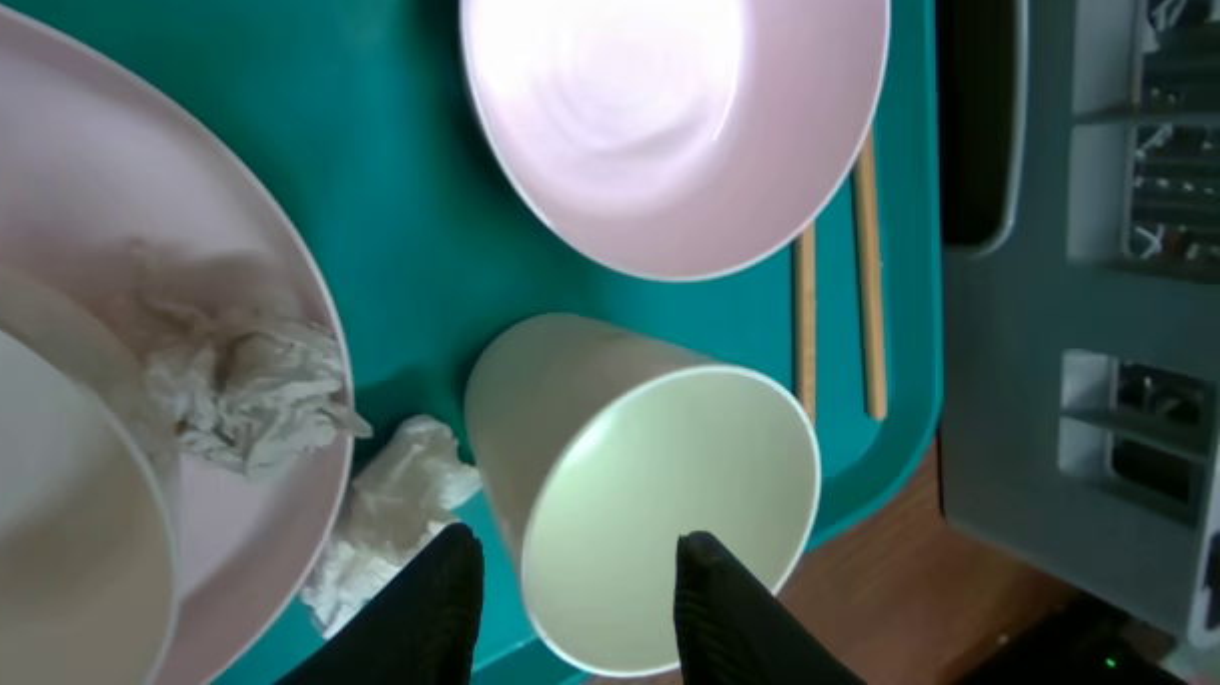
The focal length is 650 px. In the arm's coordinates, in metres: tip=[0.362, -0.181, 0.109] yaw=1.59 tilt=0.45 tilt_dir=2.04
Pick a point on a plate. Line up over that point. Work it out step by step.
Plate: at (87, 177)
Spot straight below the gripper: (428, 345)
Gap right in the picture ≈ -0.076 m
Gap up in the picture ≈ 0.050 m
Picture right, in the arm's axes = (cos(yaw), sin(yaw)) = (cos(1.59), sin(1.59)) = (-0.019, 1.000)
Picture up, in the arm's axes = (-sin(yaw), cos(yaw)) = (-1.000, -0.019)
Move = gap right · picture right + gap up · picture up = -0.076 · (-0.019, 1.000) + 0.050 · (-1.000, -0.019) = (-0.049, -0.077) m
Goal = tip + move = (0.362, -0.181) + (-0.049, -0.077) = (0.313, -0.258) m
Length of the move = √((-0.049)² + (-0.077)²) = 0.091 m
Lined up to begin with (within 0.02 m)? 0.091 ≥ 0.02, so no
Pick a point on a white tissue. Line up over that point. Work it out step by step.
White tissue: at (415, 483)
Spot straight below the gripper: (428, 345)
Gap right in the picture ≈ -0.010 m
Gap up in the picture ≈ -0.031 m
Picture right, in the arm's axes = (cos(yaw), sin(yaw)) = (cos(1.59), sin(1.59)) = (-0.019, 1.000)
Picture up, in the arm's axes = (-sin(yaw), cos(yaw)) = (-1.000, -0.019)
Move = gap right · picture right + gap up · picture up = -0.010 · (-0.019, 1.000) + (-0.031) · (-1.000, -0.019) = (0.031, -0.009) m
Goal = tip + move = (0.362, -0.181) + (0.031, -0.009) = (0.393, -0.190) m
Length of the move = √(0.031² + (-0.009)²) = 0.032 m
Lined up to begin with (within 0.02 m)? 0.032 ≥ 0.02, so no
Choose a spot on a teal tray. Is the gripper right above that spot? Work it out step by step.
Teal tray: at (301, 53)
Spot straight below the gripper: (428, 345)
Gap right in the picture ≈ -0.028 m
Gap up in the picture ≈ 0.081 m
Picture right, in the arm's axes = (cos(yaw), sin(yaw)) = (cos(1.59), sin(1.59)) = (-0.019, 1.000)
Picture up, in the arm's axes = (-sin(yaw), cos(yaw)) = (-1.000, -0.019)
Move = gap right · picture right + gap up · picture up = -0.028 · (-0.019, 1.000) + 0.081 · (-1.000, -0.019) = (-0.080, -0.030) m
Goal = tip + move = (0.362, -0.181) + (-0.080, -0.030) = (0.282, -0.211) m
Length of the move = √((-0.080)² + (-0.030)²) = 0.085 m
Lined up (within 0.02 m)? 0.085 ≥ 0.02, so no
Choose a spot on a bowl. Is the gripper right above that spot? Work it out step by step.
Bowl: at (674, 81)
Spot straight below the gripper: (428, 345)
Gap right in the picture ≈ 0.078 m
Gap up in the picture ≈ 0.079 m
Picture right, in the arm's axes = (cos(yaw), sin(yaw)) = (cos(1.59), sin(1.59)) = (-0.019, 1.000)
Picture up, in the arm's axes = (-sin(yaw), cos(yaw)) = (-1.000, -0.019)
Move = gap right · picture right + gap up · picture up = 0.078 · (-0.019, 1.000) + 0.079 · (-1.000, -0.019) = (-0.080, 0.076) m
Goal = tip + move = (0.362, -0.181) + (-0.080, 0.076) = (0.282, -0.105) m
Length of the move = √((-0.080)² + 0.076²) = 0.110 m
Lined up (within 0.02 m)? 0.110 ≥ 0.02, so no
